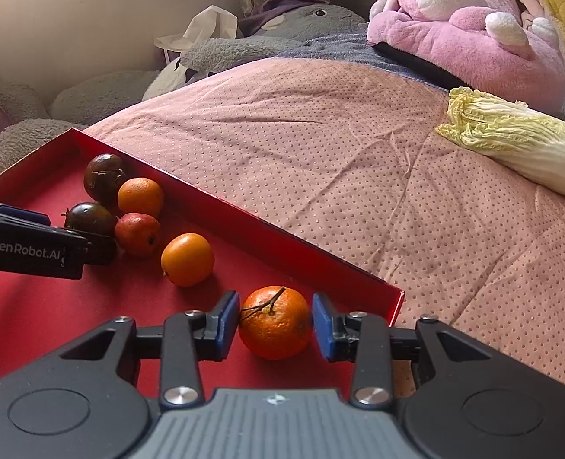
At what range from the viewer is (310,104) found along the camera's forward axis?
0.35 metres

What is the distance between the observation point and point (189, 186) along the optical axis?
0.687 feet

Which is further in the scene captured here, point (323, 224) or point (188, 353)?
point (323, 224)

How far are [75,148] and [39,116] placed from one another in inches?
27.62

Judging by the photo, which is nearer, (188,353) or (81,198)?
(188,353)

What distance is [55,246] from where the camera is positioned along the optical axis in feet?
0.40

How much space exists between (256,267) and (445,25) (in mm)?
465

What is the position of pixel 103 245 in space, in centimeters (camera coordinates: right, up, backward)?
(-11.9, -1.1, -19.2)

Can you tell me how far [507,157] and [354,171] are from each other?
18.0cm

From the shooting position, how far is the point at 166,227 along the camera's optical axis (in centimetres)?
22.3

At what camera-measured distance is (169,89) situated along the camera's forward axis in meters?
0.80

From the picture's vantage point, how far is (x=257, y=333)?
128 mm

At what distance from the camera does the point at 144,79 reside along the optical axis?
3.049 ft

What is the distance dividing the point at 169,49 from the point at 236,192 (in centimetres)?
111.0

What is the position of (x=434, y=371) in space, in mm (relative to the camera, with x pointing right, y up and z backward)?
(35, -33, -63)

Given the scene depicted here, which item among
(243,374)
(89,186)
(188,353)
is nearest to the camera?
(188,353)

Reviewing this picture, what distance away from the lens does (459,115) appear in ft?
1.02

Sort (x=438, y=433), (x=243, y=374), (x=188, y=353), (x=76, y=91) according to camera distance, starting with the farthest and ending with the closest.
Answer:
(x=76, y=91), (x=243, y=374), (x=188, y=353), (x=438, y=433)

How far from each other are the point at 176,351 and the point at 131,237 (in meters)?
0.14

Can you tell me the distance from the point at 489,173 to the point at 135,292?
31.5 centimetres

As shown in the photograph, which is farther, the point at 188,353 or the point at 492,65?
the point at 492,65

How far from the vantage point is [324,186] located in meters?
0.26

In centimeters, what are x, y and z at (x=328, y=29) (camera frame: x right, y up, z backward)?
(16.6, 71.1, -98.7)
